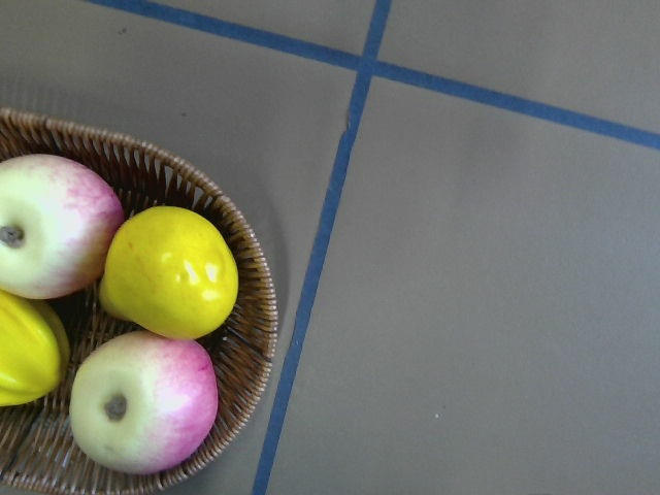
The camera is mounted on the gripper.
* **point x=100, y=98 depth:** 31 centimeters
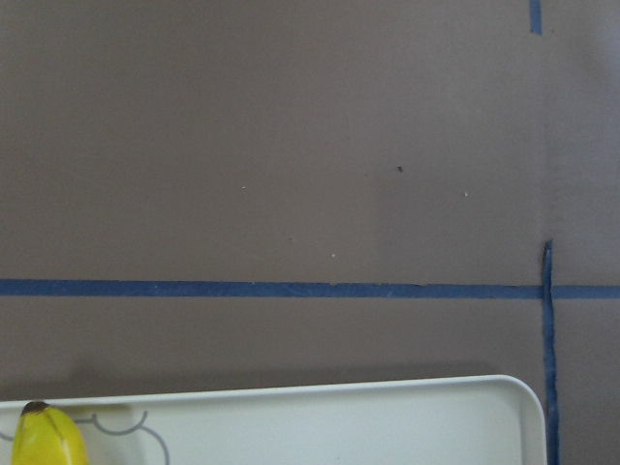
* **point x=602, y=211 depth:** 36 centimeters
